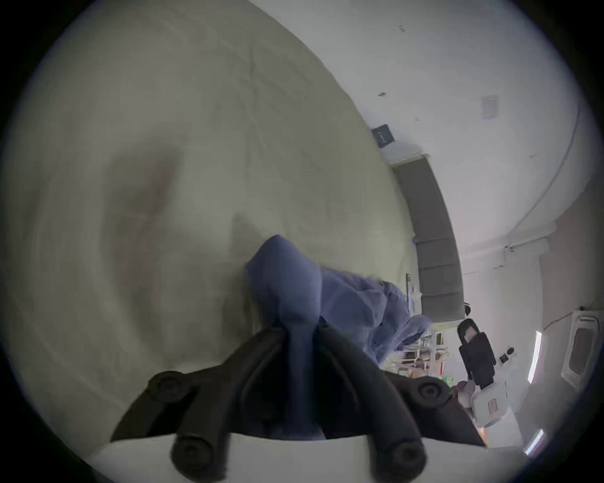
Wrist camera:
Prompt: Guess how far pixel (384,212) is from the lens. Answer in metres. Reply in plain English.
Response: The camera sees pixel (384,212) at a depth of 0.530 m.

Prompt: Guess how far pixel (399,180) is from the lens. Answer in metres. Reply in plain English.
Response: The camera sees pixel (399,180) at a depth of 1.105 m.

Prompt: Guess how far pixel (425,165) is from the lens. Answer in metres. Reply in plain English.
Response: The camera sees pixel (425,165) at a depth of 1.012 m.

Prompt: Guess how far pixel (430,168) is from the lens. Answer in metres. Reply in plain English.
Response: The camera sees pixel (430,168) at a depth of 0.989 m.

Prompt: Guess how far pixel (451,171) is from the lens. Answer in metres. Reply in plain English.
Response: The camera sees pixel (451,171) at a depth of 1.178 m.

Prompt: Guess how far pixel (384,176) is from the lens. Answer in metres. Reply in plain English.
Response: The camera sees pixel (384,176) at a depth of 0.719 m.

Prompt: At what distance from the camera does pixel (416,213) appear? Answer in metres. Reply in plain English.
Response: Pixel (416,213) appears at a camera distance of 0.984 m.

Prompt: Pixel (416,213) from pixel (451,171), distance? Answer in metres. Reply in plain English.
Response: The segment joining pixel (416,213) and pixel (451,171) has a length of 0.824 m.

